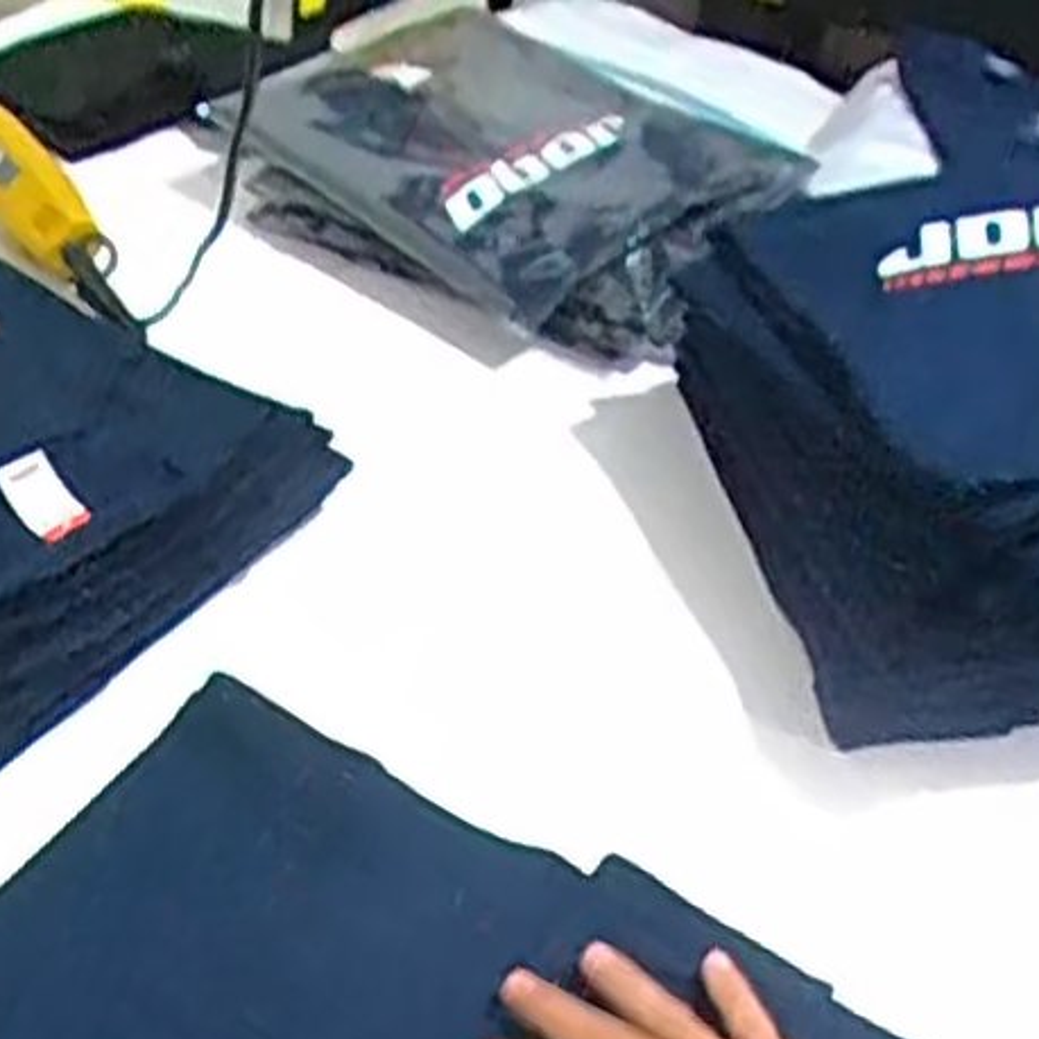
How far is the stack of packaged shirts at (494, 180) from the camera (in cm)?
112.5
